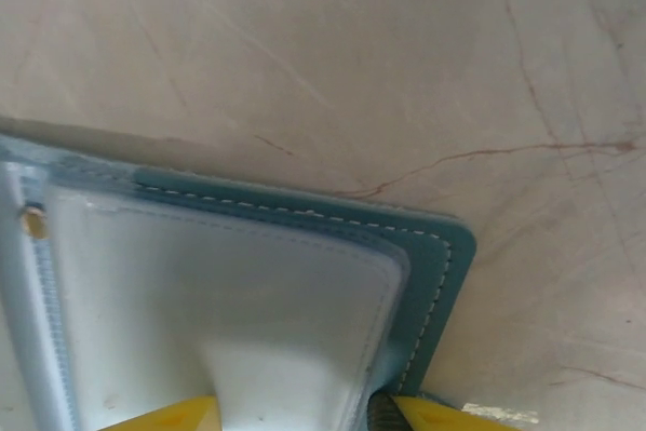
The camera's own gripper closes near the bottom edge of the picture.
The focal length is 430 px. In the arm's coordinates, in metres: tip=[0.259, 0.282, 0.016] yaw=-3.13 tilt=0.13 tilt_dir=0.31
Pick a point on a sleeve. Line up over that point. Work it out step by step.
Sleeve: at (268, 321)
Where the gripper would land: (303, 411)
Offset right in the image ≈ -0.007 m
Offset up in the image ≈ 0.024 m
Image right, in the arm's axes = (cos(yaw), sin(yaw)) = (cos(-3.13), sin(-3.13)) = (-1.000, -0.012)
Image up, in the arm's axes = (-sin(yaw), cos(yaw)) = (0.012, -1.000)
Move = offset right × image right + offset up × image up = -0.007 × (-1.000, -0.012) + 0.024 × (0.012, -1.000) = (0.007, -0.024) m
Goal = tip + move = (0.259, 0.282) + (0.007, -0.024) = (0.266, 0.258) m
Distance to move = √(0.007² + (-0.024)²) = 0.025 m
Lined up before moving (within 0.02 m)? 0.025 ≥ 0.02, so no
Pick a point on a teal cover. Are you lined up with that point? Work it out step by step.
Teal cover: at (430, 288)
Where the gripper would land: (303, 411)
Offset right in the image ≈ 0.023 m
Offset up in the image ≈ 0.033 m
Image right, in the arm's axes = (cos(yaw), sin(yaw)) = (cos(-3.13), sin(-3.13)) = (-1.000, -0.012)
Image up, in the arm's axes = (-sin(yaw), cos(yaw)) = (0.012, -1.000)
Move = offset right × image right + offset up × image up = 0.023 × (-1.000, -0.012) + 0.033 × (0.012, -1.000) = (-0.023, -0.033) m
Goal = tip + move = (0.259, 0.282) + (-0.023, -0.033) = (0.236, 0.249) m
Distance to move = √((-0.023)² + (-0.033)²) = 0.040 m
Lined up (within 0.02 m)? 0.040 ≥ 0.02, so no
